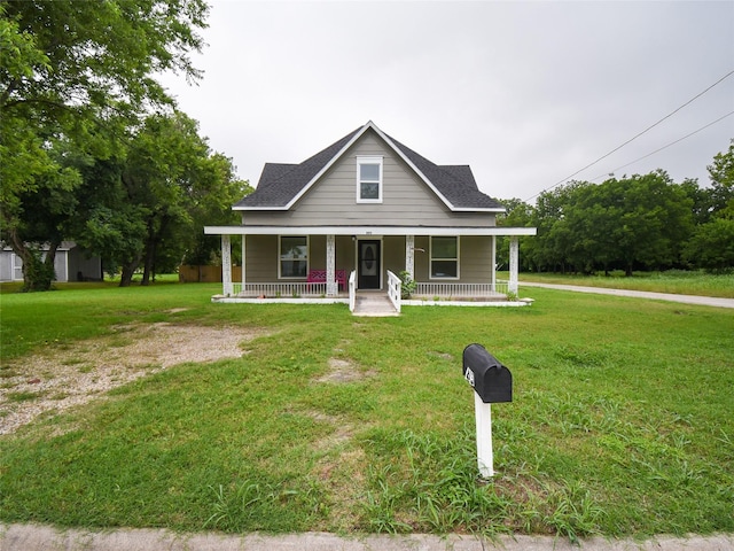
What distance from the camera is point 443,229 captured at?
40.3ft

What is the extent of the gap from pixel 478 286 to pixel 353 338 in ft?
27.1

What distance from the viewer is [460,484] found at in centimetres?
238

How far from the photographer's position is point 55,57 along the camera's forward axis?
6.48m

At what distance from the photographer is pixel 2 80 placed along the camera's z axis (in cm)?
616

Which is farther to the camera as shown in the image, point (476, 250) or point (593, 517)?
point (476, 250)

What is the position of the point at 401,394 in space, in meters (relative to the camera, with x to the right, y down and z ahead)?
(0.40, 1.37, 3.96)

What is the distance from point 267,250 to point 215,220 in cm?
1644

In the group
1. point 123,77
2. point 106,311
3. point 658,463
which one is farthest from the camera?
point 106,311

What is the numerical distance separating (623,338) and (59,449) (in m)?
8.74

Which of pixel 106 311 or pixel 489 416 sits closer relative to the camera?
pixel 489 416

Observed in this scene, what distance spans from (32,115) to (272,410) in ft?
27.9

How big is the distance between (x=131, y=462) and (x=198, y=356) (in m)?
3.08

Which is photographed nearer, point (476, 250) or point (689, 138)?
point (476, 250)

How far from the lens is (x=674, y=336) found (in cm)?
699

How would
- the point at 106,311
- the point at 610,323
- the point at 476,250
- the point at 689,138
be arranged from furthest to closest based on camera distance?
the point at 689,138
the point at 476,250
the point at 106,311
the point at 610,323

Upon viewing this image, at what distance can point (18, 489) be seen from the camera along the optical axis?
7.79ft

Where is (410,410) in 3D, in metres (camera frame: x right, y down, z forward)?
(0.44, 1.39, 3.53)

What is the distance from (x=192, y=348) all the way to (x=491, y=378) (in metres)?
5.60

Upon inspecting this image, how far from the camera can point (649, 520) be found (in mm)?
2109

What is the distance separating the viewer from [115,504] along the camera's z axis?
2.23 m

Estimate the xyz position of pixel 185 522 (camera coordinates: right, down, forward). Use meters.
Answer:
(-1.10, 1.50, 2.08)

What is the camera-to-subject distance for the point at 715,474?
2543mm
